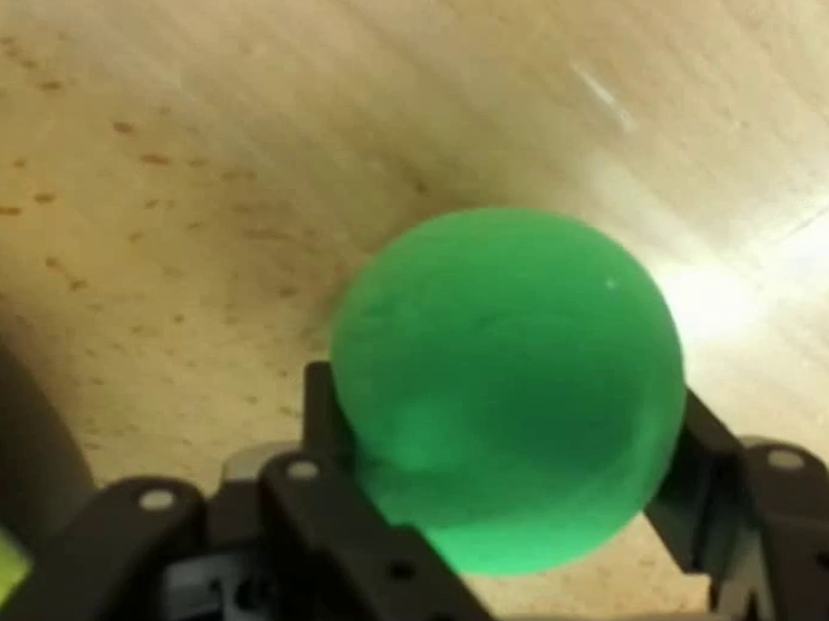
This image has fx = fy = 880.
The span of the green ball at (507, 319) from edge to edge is 52 mm.
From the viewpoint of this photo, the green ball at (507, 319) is 130 mm away.
